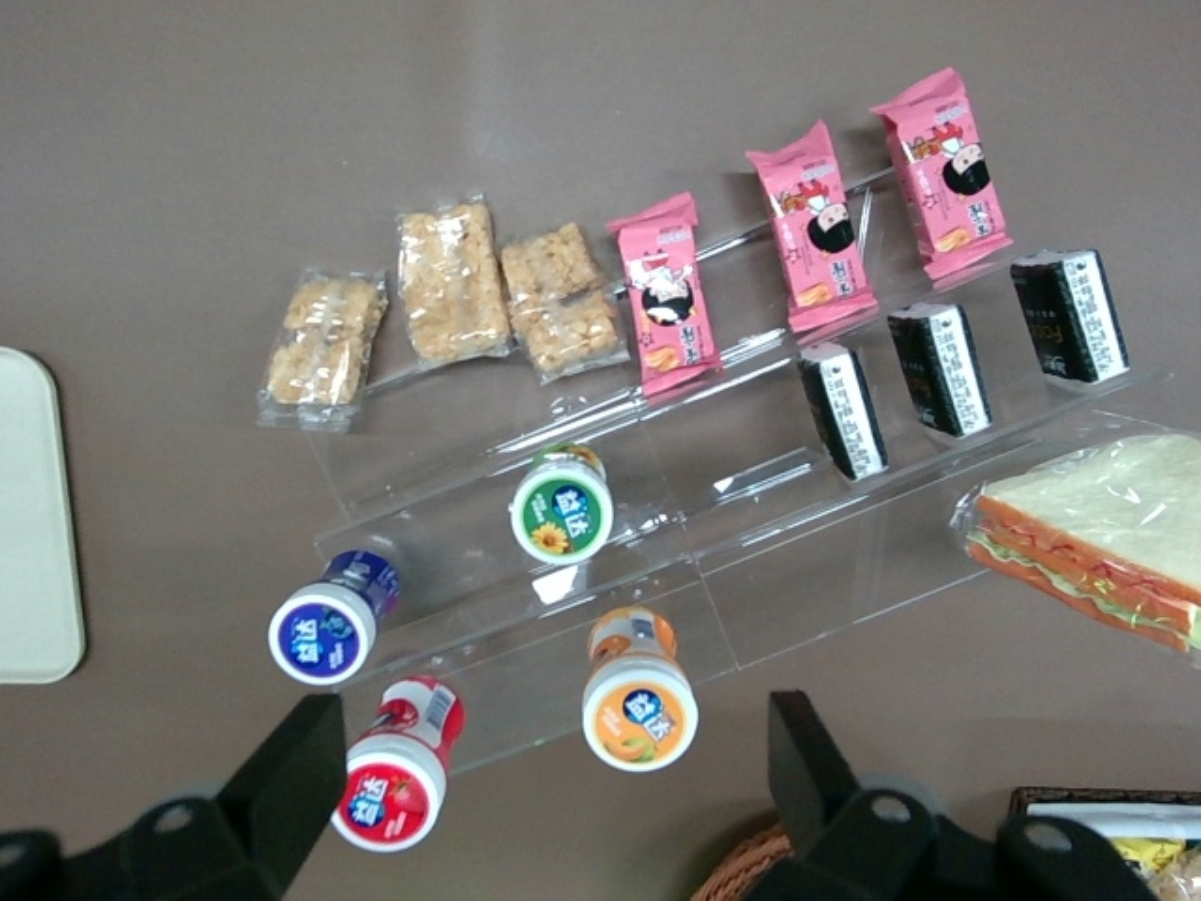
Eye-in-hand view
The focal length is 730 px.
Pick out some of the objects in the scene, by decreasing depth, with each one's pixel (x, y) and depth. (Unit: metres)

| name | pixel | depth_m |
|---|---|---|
| brown wicker basket | [1023, 796] | 0.615 |
| white plastic board | [42, 629] | 0.572 |
| clear plastic tray | [736, 524] | 0.569 |
| pink snack packet | [657, 244] | 0.466 |
| pink snack packet | [802, 181] | 0.459 |
| pink snack packet | [931, 130] | 0.456 |
| blue bottle white cap | [323, 633] | 0.399 |
| green bottle white cap | [562, 513] | 0.392 |
| orange bottle white cap | [640, 708] | 0.344 |
| wrapped sandwich | [1111, 532] | 0.343 |

